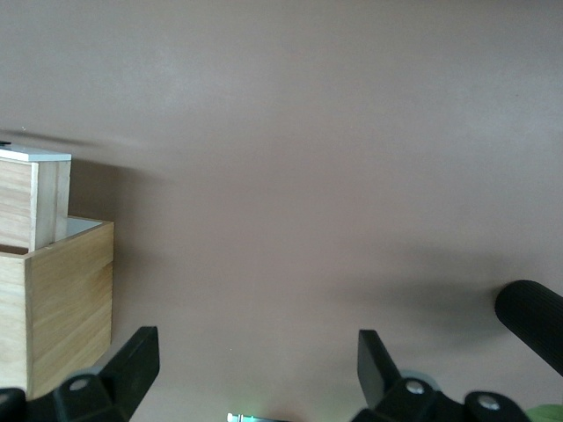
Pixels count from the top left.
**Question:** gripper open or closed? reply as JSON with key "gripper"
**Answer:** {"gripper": "open"}

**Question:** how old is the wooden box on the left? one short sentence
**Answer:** I can't tell its age from a photo.

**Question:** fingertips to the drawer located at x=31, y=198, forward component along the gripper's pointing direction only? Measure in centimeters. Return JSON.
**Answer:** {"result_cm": 27.0}

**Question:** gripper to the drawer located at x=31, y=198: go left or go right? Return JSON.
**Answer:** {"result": "left"}

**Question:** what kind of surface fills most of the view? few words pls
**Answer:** plain, smooth greyish-beige surface

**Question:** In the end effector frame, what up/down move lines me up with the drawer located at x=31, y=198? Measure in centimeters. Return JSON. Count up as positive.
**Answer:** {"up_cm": 4.7}

